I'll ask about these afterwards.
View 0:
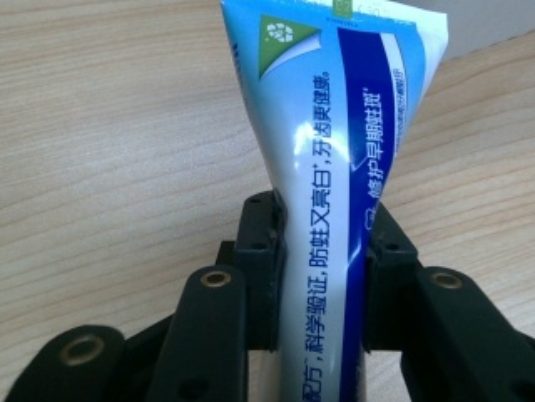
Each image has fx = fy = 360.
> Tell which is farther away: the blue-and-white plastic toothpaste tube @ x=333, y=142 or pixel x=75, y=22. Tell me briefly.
Pixel x=75, y=22 lies farther out.
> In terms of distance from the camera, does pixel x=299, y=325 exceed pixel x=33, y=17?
nope
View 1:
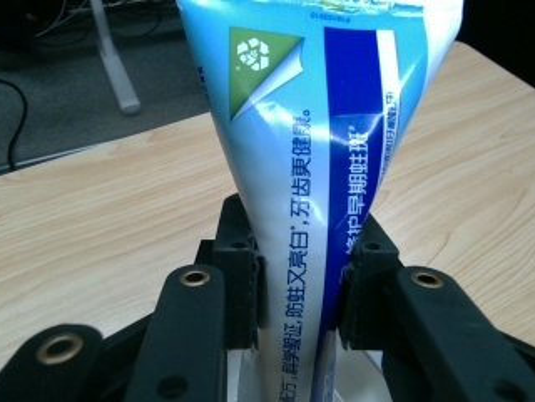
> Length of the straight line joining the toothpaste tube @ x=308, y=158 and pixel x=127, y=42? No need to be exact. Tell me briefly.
Looks like 1710 millimetres.
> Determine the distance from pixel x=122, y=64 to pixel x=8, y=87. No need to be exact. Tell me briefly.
416 millimetres
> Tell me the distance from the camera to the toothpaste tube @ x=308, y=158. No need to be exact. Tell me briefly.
Maybe 73 millimetres.
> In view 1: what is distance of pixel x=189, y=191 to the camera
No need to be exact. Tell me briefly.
That's 326 millimetres.
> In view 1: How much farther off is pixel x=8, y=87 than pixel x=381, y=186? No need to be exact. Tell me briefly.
938 millimetres.
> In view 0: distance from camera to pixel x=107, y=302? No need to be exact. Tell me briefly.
152 millimetres or so.
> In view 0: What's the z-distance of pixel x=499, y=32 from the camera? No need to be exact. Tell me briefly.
I'd say 177 millimetres.
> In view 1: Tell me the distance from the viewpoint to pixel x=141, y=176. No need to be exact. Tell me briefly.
The camera is 330 millimetres from pixel x=141, y=176.
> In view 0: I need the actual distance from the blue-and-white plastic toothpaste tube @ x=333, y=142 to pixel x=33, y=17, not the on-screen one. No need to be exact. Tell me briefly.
I'd say 179 millimetres.
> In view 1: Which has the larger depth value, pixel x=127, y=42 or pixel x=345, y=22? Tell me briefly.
Pixel x=127, y=42, by depth.
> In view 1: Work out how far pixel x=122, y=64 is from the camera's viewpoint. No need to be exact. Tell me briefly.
Somewhere near 1432 millimetres.
